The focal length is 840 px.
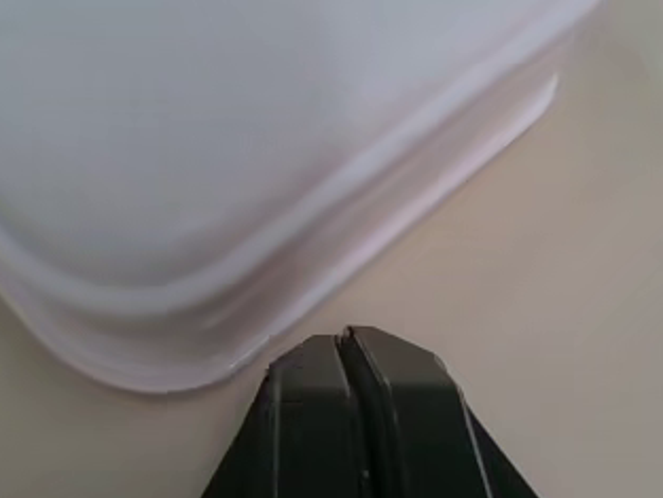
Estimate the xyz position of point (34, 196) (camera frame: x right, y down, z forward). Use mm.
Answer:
(-30, -5, 84)

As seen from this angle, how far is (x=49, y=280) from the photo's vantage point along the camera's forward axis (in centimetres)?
8.3

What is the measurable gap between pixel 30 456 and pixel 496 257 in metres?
0.058

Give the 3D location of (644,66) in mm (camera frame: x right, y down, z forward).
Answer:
(41, -24, 114)

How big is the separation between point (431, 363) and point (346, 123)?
3.0cm

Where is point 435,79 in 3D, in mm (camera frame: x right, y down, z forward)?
(12, -19, 98)

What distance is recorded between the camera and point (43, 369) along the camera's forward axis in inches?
3.50

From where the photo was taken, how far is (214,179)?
88 millimetres

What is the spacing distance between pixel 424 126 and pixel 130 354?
41mm

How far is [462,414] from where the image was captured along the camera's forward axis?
0.070 metres

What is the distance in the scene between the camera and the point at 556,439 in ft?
0.309

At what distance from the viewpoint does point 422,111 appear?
96mm

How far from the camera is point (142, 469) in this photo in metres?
0.086

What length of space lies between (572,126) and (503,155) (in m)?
0.010

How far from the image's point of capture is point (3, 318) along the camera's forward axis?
9.0 centimetres

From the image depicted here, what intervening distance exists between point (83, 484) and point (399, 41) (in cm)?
6.1

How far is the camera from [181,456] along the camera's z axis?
0.086 meters
